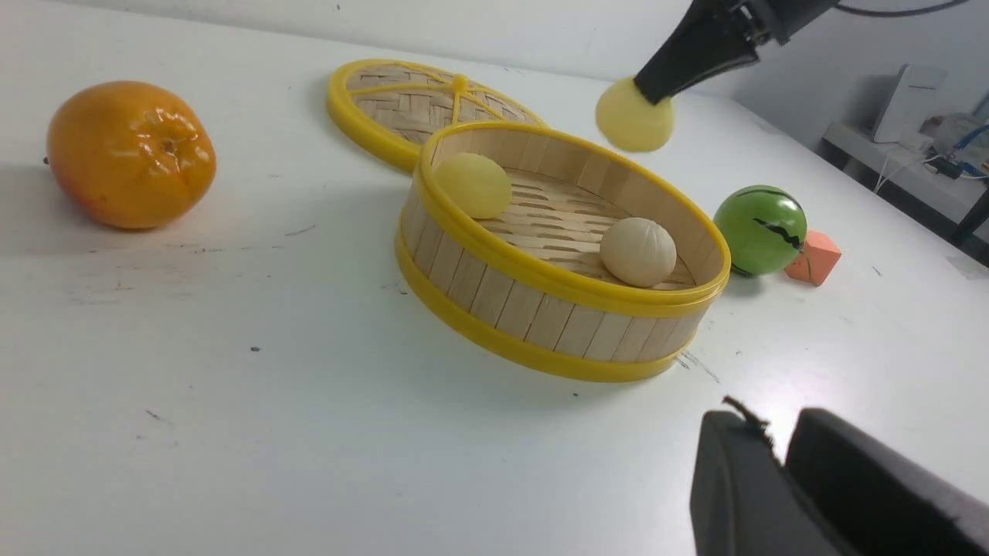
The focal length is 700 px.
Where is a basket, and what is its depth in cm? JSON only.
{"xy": [506, 272], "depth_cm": 39.2}
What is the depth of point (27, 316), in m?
0.328
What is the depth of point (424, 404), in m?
0.363
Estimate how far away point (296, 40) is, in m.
0.740
